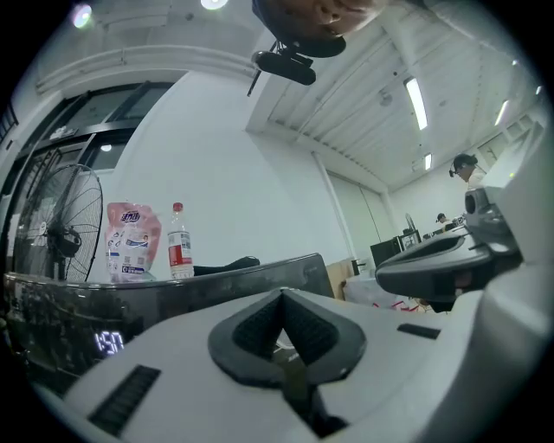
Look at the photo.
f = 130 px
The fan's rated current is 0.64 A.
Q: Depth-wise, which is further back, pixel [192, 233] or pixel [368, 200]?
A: pixel [368, 200]
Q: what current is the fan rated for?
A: 0.64 A
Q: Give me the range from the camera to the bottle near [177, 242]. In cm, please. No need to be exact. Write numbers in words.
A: twenty-nine centimetres
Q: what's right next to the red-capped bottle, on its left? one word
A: Pouch
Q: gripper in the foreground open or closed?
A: It's closed, with the fingertips meeting.
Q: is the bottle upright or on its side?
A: The bottle is upright.
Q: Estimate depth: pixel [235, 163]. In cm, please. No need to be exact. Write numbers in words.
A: one hundred six centimetres
